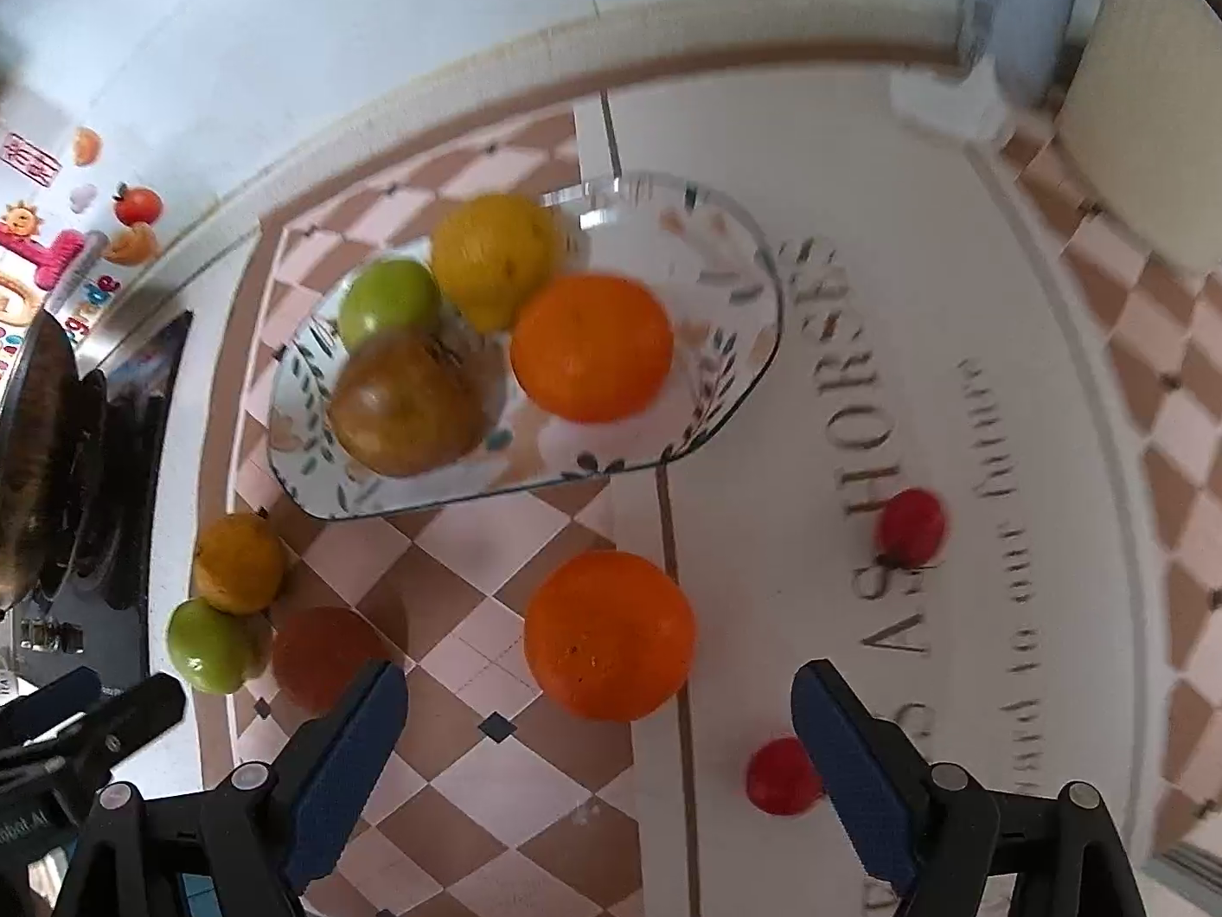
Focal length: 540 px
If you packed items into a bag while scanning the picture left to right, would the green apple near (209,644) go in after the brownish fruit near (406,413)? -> no
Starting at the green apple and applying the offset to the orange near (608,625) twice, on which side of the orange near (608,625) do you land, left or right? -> right
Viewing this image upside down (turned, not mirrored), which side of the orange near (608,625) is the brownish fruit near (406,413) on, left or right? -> right
